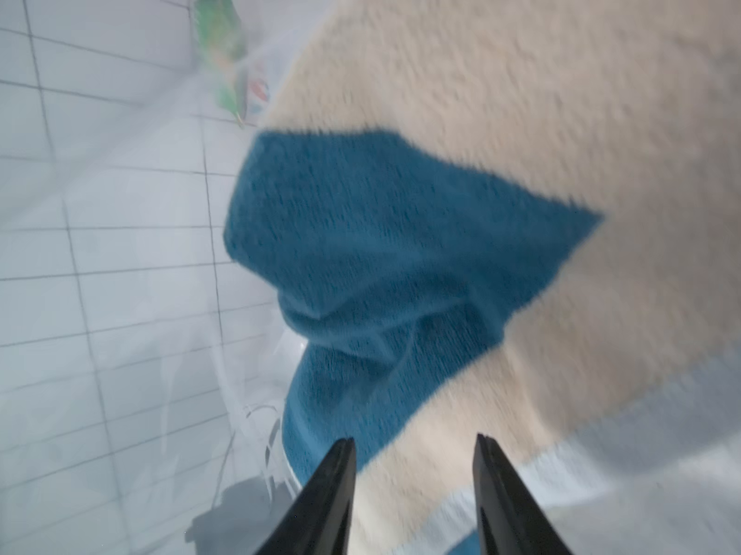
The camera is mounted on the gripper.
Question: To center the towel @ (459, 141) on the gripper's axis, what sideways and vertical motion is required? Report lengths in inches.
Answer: right 0.4 inches, then up 3.2 inches

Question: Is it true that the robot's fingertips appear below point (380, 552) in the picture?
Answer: no

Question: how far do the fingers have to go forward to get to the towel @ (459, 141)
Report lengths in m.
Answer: 0.024 metres

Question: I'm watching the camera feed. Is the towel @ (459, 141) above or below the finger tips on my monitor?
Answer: above

